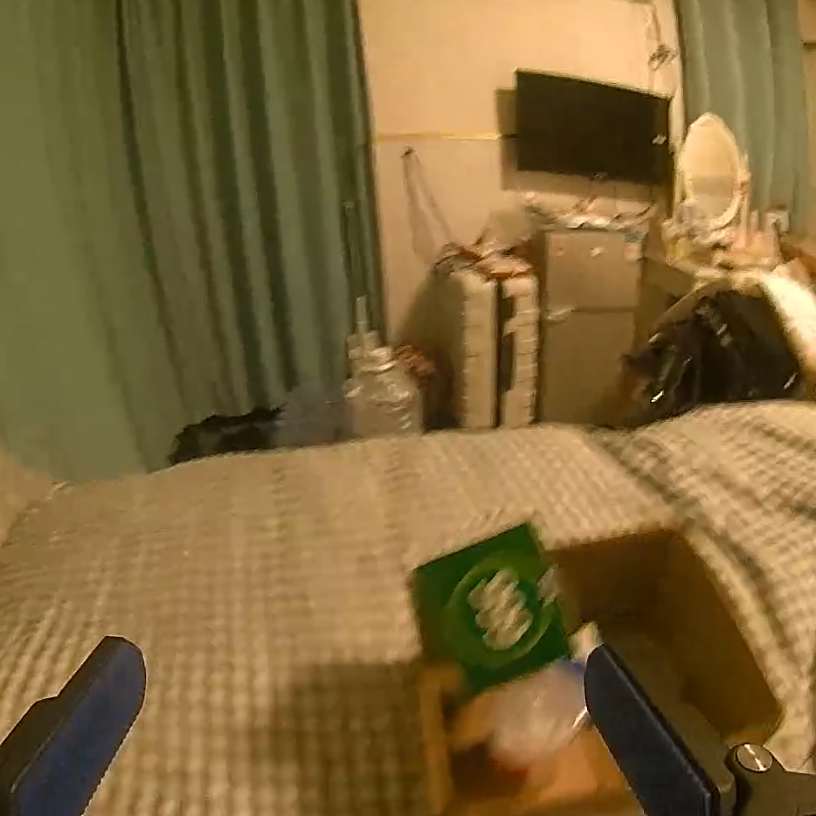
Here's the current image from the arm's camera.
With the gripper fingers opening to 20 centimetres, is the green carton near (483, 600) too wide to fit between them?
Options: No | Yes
No

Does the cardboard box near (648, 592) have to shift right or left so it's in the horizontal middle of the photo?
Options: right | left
left

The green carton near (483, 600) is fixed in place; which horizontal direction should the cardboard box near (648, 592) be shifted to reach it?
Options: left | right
left

